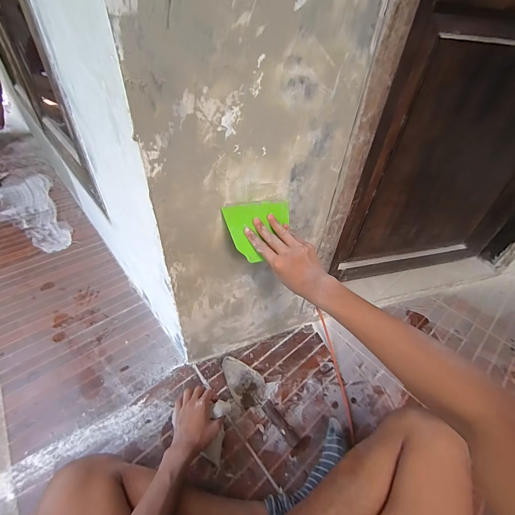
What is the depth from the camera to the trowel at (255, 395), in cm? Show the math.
Opposite edges: (236, 358), (289, 446)
Real size across the line of sight ≈ 25.3 cm
Size in pixels = √((289 - 236)² + (446 - 358)²) = 103 px
Focal length ≈ 260 px
Depth = focal length · real size / size in pixels = 260 · 25.3 / 103 = 63.9 cm
